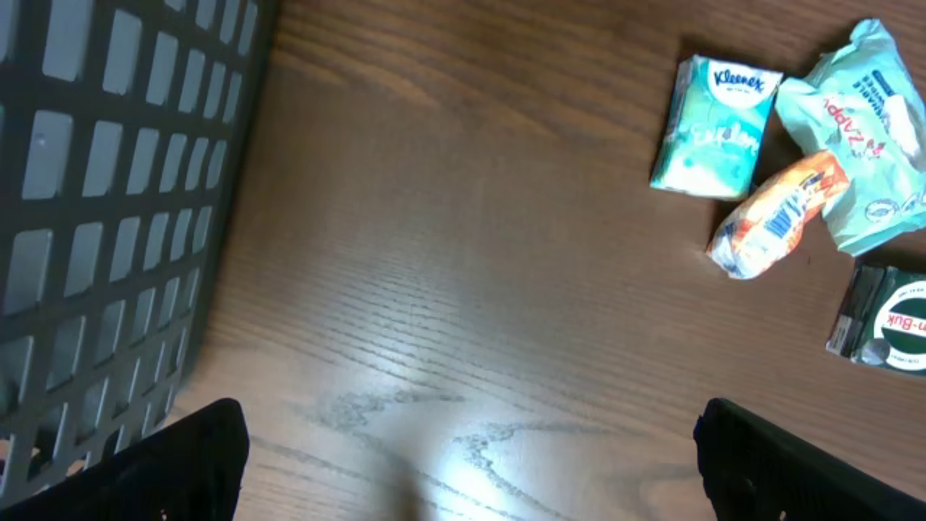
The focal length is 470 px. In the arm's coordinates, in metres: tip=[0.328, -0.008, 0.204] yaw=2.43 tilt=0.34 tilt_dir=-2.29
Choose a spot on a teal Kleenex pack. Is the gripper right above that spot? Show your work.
Teal Kleenex pack: pixel (725, 91)
Going straight down, the gripper lands at: (464, 276)
Error right in the picture ≈ 0.144 m
Error up in the picture ≈ 0.109 m
Picture right, in the arm's axes = (cos(yaw), sin(yaw)) = (cos(2.43), sin(2.43)) = (-0.757, 0.653)
Picture up, in the arm's axes = (-sin(yaw), cos(yaw)) = (-0.653, -0.757)
Move = error right × picture right + error up × picture up = 0.144 × (-0.757, 0.653) + 0.109 × (-0.653, -0.757) = (-0.180, 0.012) m
Goal = tip + move = (0.328, -0.008) + (-0.180, 0.012) = (0.148, 0.004) m
Length of the move = √((-0.180)² + 0.012²) = 0.180 m
Lined up (within 0.02 m)? 0.180 ≥ 0.02, so no
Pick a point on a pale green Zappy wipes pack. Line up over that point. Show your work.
Pale green Zappy wipes pack: pixel (850, 109)
Going straight down, the gripper lands at: (464, 276)
Error right in the picture ≈ 0.209 m
Error up in the picture ≈ 0.100 m
Picture right, in the arm's axes = (cos(yaw), sin(yaw)) = (cos(2.43), sin(2.43)) = (-0.757, 0.653)
Picture up, in the arm's axes = (-sin(yaw), cos(yaw)) = (-0.653, -0.757)
Move = error right × picture right + error up × picture up = 0.209 × (-0.757, 0.653) + 0.100 × (-0.653, -0.757) = (-0.224, 0.061) m
Goal = tip + move = (0.328, -0.008) + (-0.224, 0.061) = (0.104, 0.053) m
Length of the move = √((-0.224)² + 0.061²) = 0.232 m
Lined up before the move (within 0.02 m)? 0.232 ≥ 0.02, so no
